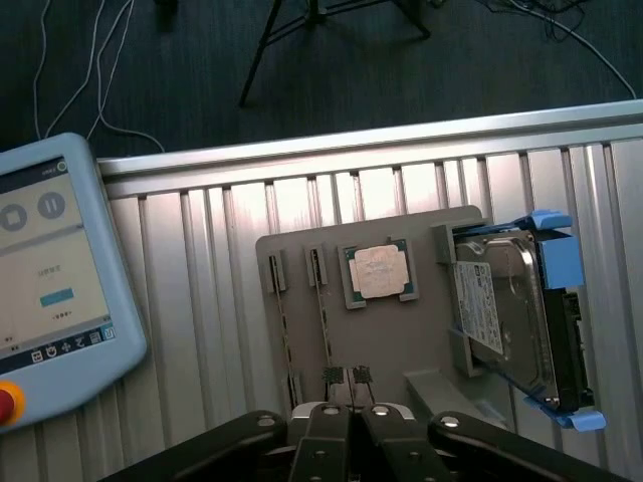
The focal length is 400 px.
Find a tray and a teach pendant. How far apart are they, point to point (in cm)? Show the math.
Tray: pixel (403, 341), depth ≈ 35.5 cm
Teach pendant: pixel (49, 290), depth ≈ 33.5 cm
Difference across the image ≈ 31.0 cm
Depth difference = 35.5 - 33.5 = 2.0 cm
Straight-line distance = sqrt(difference across the image^2 + depth difference^2) = sqrt(31.0^2 + 2.0^2) = 31.1 cm
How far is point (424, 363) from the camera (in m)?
0.355
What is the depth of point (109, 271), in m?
0.332
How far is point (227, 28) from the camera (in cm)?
121.5
